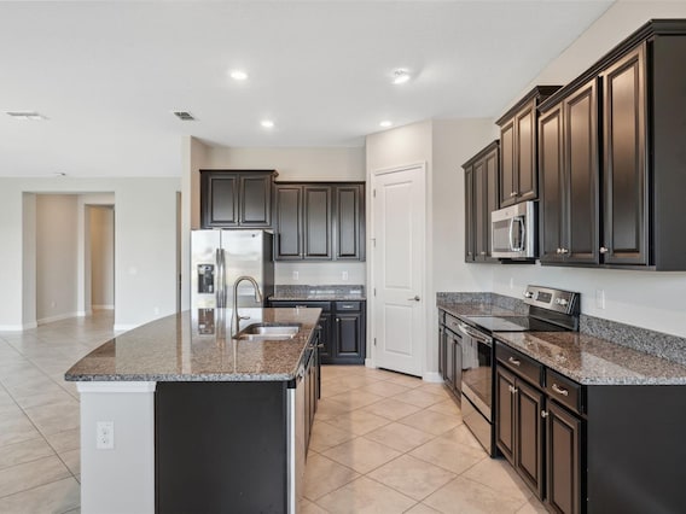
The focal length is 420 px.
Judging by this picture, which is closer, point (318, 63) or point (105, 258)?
point (318, 63)

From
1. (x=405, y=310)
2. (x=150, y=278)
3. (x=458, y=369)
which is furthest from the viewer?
(x=150, y=278)

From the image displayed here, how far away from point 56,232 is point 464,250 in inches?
339

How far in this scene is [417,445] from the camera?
3.08 meters

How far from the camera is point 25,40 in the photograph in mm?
2945

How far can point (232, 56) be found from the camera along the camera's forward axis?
10.5 ft

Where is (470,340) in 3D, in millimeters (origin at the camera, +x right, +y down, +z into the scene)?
(988, 651, 3279)

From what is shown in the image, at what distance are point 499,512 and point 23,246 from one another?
9038 millimetres

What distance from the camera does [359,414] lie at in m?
3.69

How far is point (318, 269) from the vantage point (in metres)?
5.94

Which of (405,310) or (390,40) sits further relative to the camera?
(405,310)

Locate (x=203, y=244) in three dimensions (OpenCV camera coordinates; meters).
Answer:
(-1.63, -0.15, 4.96)

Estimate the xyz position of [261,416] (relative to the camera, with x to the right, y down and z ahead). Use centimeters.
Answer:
(-35, 68, 180)

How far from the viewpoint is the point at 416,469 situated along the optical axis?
108 inches

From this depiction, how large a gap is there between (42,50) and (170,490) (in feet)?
10.3

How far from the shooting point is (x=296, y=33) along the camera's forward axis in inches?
114

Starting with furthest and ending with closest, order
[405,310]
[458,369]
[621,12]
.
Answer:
[405,310]
[458,369]
[621,12]

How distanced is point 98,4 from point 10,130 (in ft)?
11.7

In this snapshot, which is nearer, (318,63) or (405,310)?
(318,63)

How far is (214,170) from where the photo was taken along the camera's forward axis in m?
5.55

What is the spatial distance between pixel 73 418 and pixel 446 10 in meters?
4.29

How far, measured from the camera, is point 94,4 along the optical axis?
256 cm

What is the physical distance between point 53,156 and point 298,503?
664 cm
